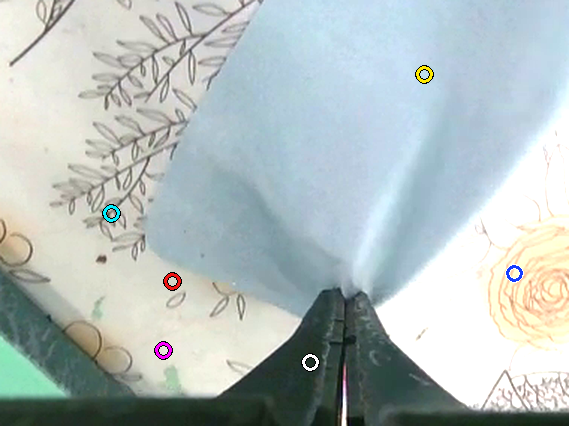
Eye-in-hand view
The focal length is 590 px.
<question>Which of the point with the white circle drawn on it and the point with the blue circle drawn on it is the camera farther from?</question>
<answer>The point with the blue circle drawn on it.</answer>
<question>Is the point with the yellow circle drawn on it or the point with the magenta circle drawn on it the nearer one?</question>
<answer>The point with the yellow circle drawn on it.</answer>
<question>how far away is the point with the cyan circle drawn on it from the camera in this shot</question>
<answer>About 146 millimeters.</answer>
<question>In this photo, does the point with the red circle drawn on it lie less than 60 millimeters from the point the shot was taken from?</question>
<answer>No.</answer>
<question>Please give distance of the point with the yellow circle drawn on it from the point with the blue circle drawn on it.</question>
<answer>About 60 millimeters.</answer>
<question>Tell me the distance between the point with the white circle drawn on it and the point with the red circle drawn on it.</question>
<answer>About 67 millimeters.</answer>
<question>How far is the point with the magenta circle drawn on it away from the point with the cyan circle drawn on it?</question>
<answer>About 40 millimeters.</answer>
